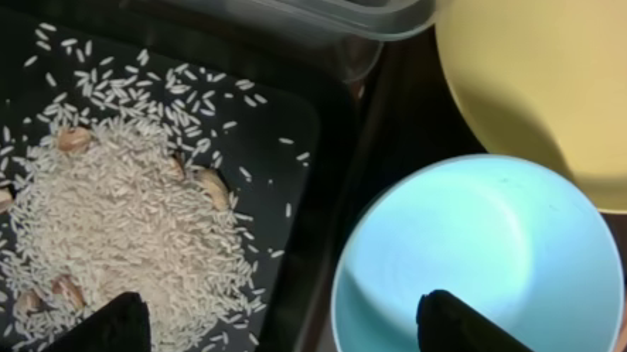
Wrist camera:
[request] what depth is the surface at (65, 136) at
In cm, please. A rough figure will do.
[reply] 21 cm
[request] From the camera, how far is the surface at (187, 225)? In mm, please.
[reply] 215 mm
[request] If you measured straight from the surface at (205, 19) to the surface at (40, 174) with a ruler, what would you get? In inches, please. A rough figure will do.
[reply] 4 in
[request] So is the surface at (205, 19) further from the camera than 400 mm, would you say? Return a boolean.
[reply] false
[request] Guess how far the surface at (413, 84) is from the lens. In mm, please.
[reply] 227 mm
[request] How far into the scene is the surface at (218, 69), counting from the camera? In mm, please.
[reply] 212 mm
